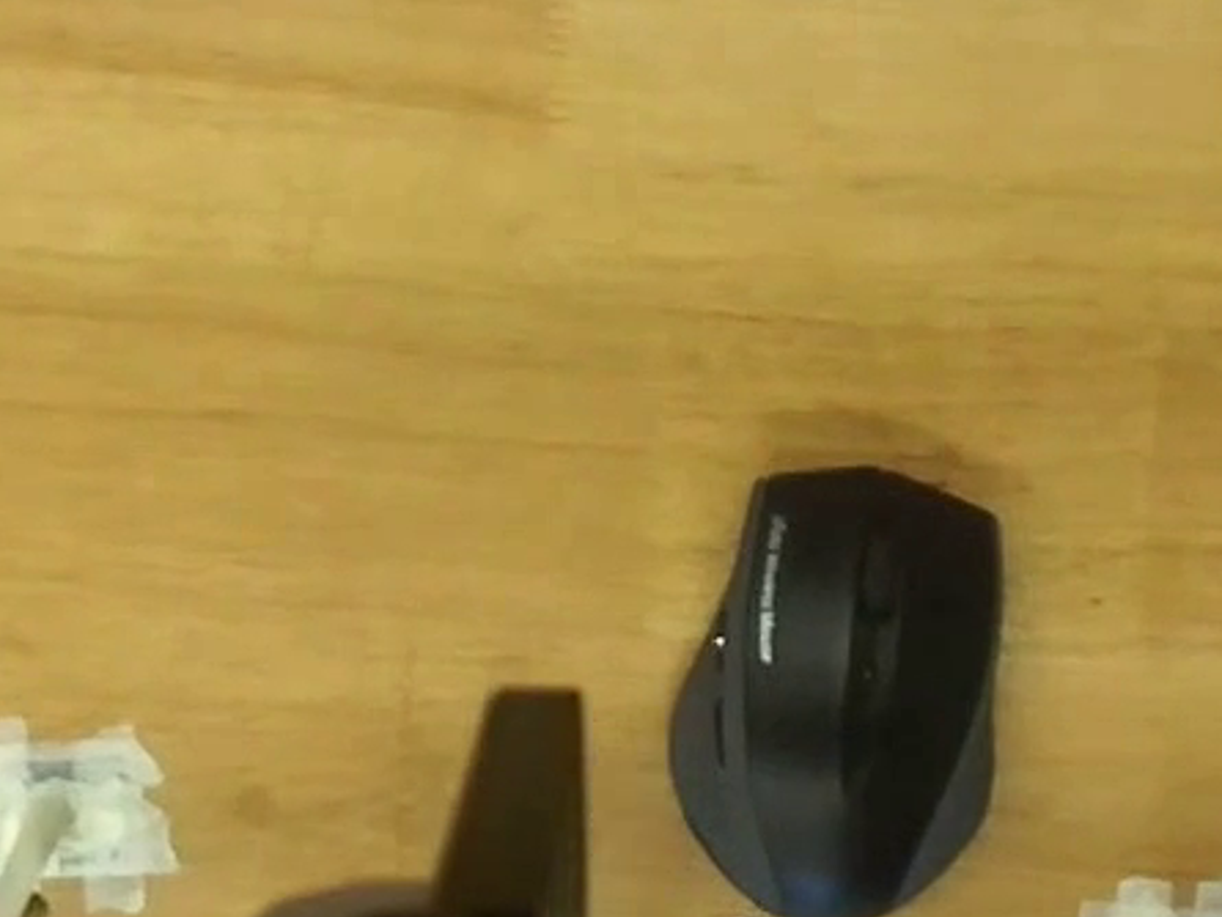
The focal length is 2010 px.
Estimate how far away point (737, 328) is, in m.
0.422
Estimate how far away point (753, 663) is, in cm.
41.6
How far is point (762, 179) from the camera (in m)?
0.414
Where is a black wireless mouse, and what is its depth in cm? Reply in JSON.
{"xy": [827, 748], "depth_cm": 42.1}
